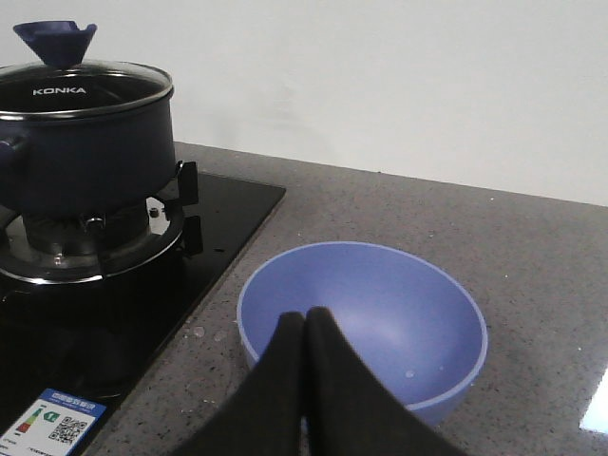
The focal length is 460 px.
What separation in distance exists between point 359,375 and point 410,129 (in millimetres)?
575

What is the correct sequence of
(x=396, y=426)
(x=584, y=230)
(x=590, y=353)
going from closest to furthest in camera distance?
(x=396, y=426), (x=590, y=353), (x=584, y=230)

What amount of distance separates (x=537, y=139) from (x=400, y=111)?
173 millimetres

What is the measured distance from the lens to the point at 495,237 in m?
0.508

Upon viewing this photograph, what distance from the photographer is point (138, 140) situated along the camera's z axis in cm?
37.6

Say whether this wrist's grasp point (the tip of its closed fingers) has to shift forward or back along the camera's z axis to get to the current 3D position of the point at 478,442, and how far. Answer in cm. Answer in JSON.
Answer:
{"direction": "forward", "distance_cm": 17.3}

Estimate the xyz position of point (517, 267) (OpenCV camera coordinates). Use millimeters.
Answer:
(206, 48, 461)

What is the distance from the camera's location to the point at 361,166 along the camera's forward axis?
2.177 feet

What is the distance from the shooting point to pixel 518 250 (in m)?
0.487

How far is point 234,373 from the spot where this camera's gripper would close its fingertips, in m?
0.231

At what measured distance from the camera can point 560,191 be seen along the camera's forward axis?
61.4cm

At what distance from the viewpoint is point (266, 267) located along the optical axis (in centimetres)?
31.6

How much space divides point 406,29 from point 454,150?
0.167m

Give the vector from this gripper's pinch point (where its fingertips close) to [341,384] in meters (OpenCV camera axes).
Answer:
(0.005, -0.004, -0.038)

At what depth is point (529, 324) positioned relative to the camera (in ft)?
1.272

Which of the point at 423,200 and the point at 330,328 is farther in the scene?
the point at 423,200

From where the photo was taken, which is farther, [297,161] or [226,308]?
[297,161]

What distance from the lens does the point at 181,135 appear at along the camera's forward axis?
0.715 meters

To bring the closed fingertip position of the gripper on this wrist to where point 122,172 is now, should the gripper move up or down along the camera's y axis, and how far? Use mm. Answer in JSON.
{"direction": "up", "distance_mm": 69}

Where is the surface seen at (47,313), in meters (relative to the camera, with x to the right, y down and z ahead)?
(-0.203, 0.075, 0.368)

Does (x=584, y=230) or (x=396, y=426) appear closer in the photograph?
(x=396, y=426)

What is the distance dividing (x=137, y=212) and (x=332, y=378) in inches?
15.46

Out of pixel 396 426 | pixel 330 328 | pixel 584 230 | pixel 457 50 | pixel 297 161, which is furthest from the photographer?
pixel 297 161

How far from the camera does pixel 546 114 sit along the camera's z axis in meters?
0.574

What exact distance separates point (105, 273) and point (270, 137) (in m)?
0.342

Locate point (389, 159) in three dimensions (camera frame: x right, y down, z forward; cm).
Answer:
(11.5, -8.2, 64.9)

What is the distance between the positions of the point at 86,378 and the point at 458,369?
240 millimetres
